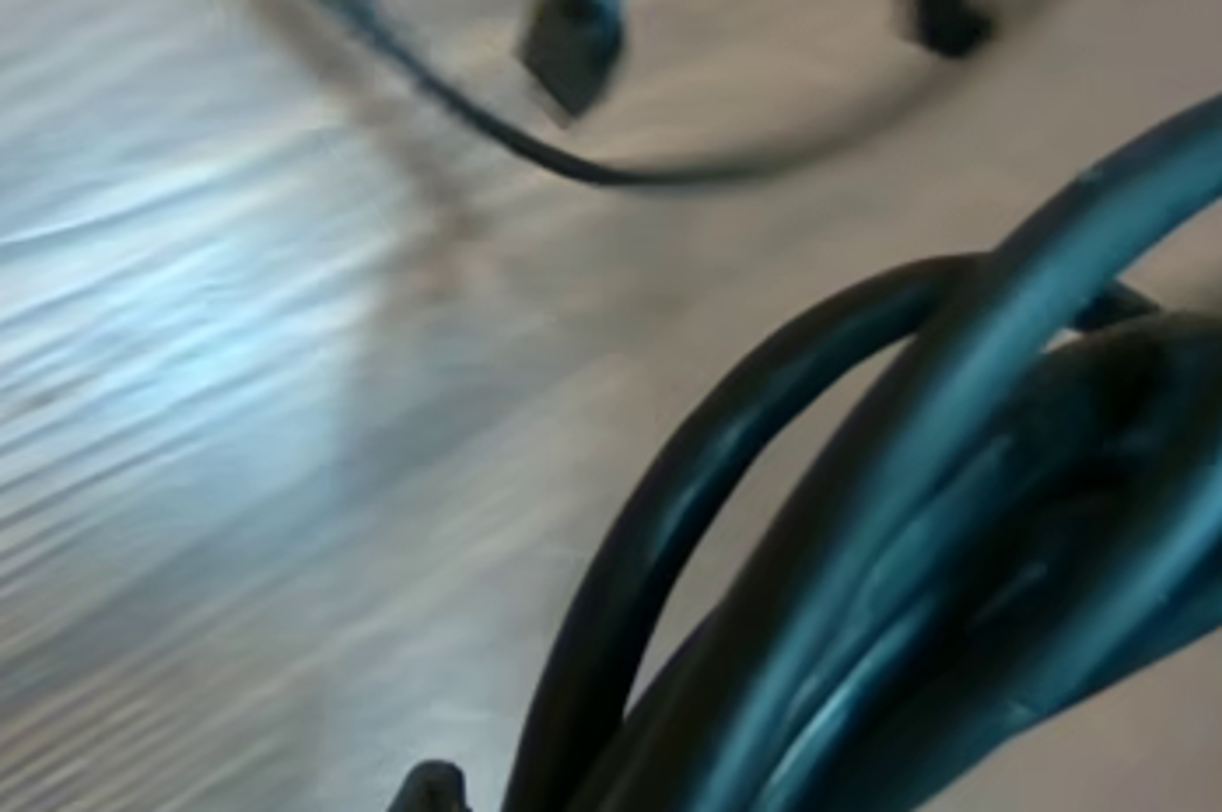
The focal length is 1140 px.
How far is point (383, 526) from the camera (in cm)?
24.6
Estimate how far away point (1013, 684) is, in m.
0.072
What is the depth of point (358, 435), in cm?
24.7
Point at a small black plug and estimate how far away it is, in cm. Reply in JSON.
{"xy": [568, 50], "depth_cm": 27.5}
